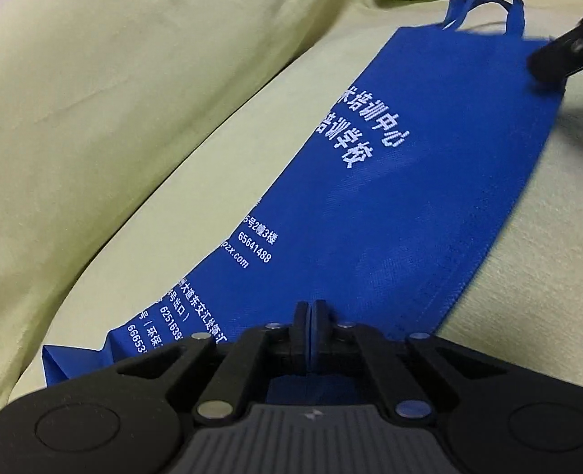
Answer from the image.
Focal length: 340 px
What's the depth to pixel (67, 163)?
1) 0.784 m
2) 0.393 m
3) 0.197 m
2) 0.393 m

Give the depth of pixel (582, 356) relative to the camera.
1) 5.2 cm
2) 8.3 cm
2) 8.3 cm

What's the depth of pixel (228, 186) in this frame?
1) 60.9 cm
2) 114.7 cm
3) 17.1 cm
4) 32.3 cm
4) 32.3 cm

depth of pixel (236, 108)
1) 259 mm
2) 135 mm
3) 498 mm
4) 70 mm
3) 498 mm

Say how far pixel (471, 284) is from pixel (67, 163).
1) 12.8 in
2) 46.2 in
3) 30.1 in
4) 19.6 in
4) 19.6 in

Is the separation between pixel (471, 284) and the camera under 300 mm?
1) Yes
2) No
1) Yes

